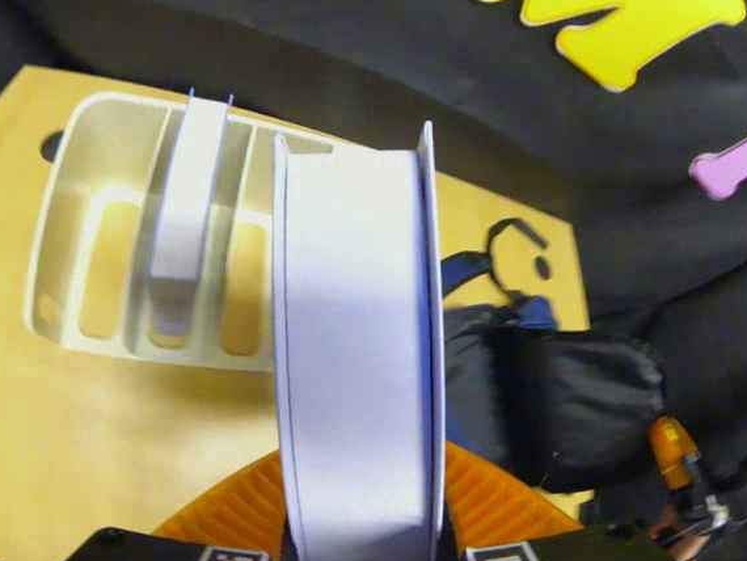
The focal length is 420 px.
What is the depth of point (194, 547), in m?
0.063
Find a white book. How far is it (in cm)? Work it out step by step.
Pixel: (354, 218)
Endpoints: (277, 392), (442, 386)
Span in pixels = √((442 - 277)² + (392 - 386)²) = 165 px
Actual span ≈ 3.9 cm
Distance from the camera = focal length × actual span / span in pixels = 420 × 3.9 / 165 = 9.9 cm
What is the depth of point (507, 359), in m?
0.538
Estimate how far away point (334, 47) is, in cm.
42.9
